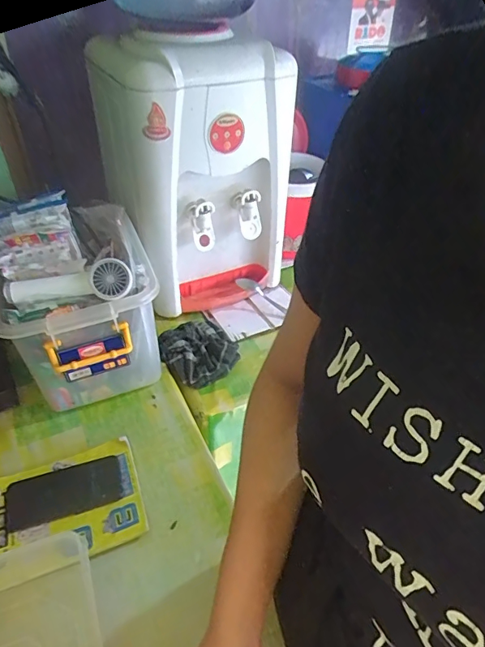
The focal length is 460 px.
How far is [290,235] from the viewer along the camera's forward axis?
1.14 meters

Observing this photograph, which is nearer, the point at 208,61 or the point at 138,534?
the point at 138,534

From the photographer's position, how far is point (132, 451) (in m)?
0.69

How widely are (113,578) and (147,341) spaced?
0.35m

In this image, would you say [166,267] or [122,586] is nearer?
[122,586]

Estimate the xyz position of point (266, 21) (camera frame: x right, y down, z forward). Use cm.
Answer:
(6.4, -80.2, 123.0)

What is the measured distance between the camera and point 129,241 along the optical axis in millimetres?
864

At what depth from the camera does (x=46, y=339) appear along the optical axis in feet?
2.10

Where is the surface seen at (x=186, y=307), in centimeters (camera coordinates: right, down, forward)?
(-12.4, -3.5, 101.8)

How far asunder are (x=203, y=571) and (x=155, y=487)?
13.2 centimetres

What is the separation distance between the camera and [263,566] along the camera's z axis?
39.7cm

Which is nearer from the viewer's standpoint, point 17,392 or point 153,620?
point 153,620

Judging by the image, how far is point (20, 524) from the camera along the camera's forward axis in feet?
2.01

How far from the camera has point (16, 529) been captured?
1.997ft

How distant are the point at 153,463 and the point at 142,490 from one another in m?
0.05

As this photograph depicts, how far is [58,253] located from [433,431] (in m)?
0.64

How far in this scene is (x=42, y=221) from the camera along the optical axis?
78.5 cm

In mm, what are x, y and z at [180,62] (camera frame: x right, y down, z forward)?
(-98, -414, 735)

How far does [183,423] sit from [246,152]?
0.50 meters

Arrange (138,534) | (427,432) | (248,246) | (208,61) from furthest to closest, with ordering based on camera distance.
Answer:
(248,246), (208,61), (138,534), (427,432)

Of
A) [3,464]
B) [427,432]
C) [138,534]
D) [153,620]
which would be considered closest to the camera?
[427,432]

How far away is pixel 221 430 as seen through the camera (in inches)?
32.30

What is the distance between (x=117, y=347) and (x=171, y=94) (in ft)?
1.33
